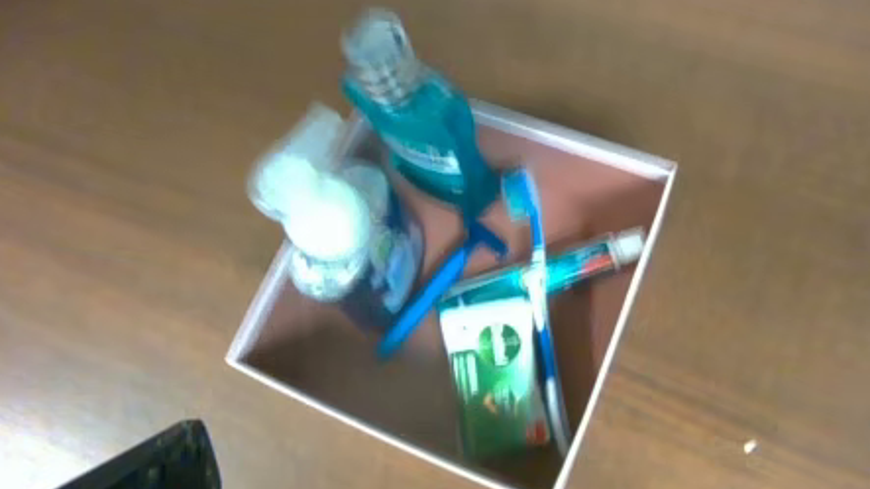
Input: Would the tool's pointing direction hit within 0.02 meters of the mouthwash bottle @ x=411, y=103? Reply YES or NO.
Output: NO.
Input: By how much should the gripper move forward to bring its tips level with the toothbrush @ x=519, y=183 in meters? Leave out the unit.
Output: 0.330
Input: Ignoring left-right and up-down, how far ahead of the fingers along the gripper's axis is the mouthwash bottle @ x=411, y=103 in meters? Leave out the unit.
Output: 0.254
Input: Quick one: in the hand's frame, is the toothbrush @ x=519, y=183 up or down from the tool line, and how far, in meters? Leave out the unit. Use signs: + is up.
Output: -0.084
